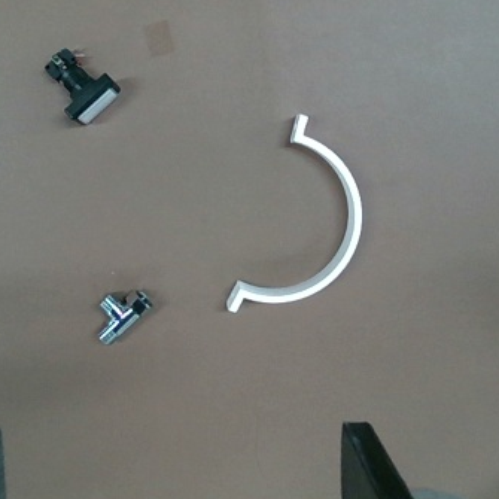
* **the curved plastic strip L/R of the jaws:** right
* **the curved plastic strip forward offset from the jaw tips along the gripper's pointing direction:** 383 mm
